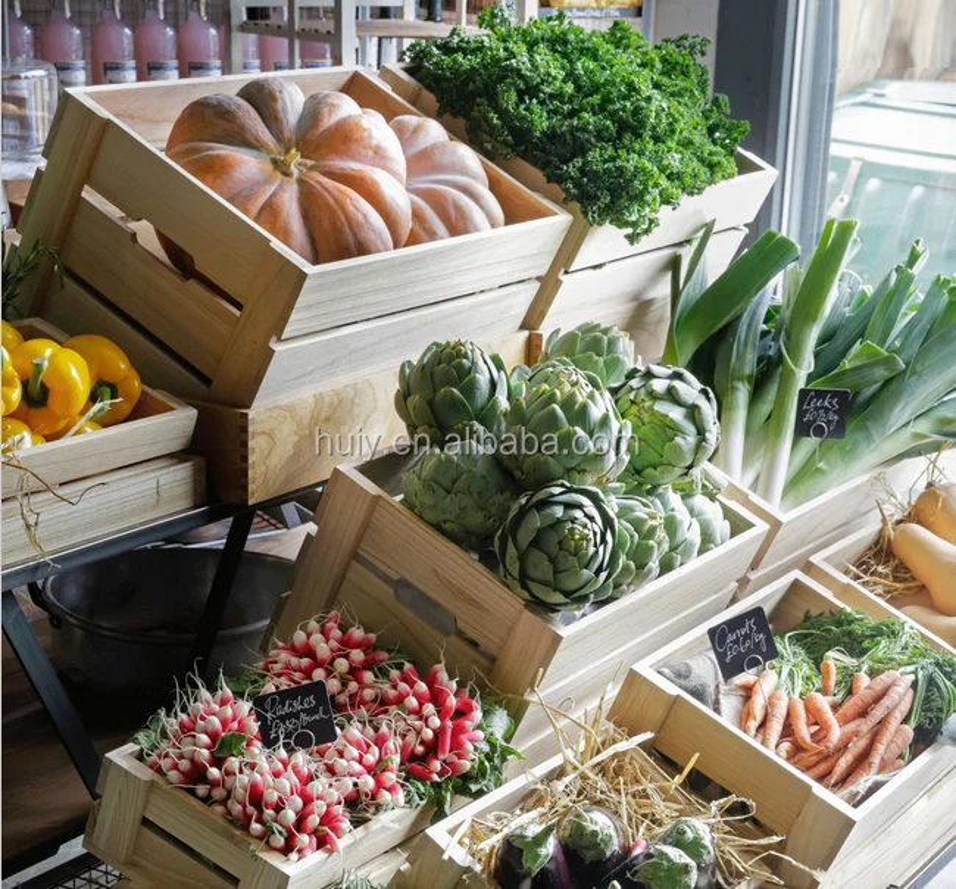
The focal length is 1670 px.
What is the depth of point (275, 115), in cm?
184.8
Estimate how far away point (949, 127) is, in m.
2.421
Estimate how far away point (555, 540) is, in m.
1.569
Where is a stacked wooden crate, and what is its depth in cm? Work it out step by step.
Position in the image: (258, 289)
Edges: (24, 209), (509, 359)
Apparent size = sqrt((509 - 24)^2 + (359 - 209)^2) = 508 px
Actual size ≈ 54.4 cm
Depth = focal length * actual size / apparent size = 1670 * 54.4 / 508 = 178.8 cm
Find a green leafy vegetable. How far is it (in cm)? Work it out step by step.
Position in the image: (589, 112)
Edges: (409, 50), (736, 165)
Apparent size = sqrt((736 - 409)^2 + (165 - 50)^2) = 347 px
Actual size ≈ 41.9 cm
Depth = focal length * actual size / apparent size = 1670 * 41.9 / 347 = 201.7 cm
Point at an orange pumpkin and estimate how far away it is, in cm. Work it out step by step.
Position in the image: (299, 169)
Edges: (175, 122), (411, 214)
Apparent size = sqrt((411 - 175)^2 + (214 - 122)^2) = 253 px
Actual size ≈ 27.4 cm
Depth = focal length * actual size / apparent size = 1670 * 27.4 / 253 = 180.9 cm
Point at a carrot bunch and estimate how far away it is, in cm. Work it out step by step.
Position in the image: (833, 726)
Edges: (742, 714), (912, 736)
Apparent size = sqrt((912 - 742)^2 + (736 - 714)^2) = 171 px
Actual size ≈ 17.5 cm
Depth = focal length * actual size / apparent size = 1670 * 17.5 / 171 = 170.9 cm
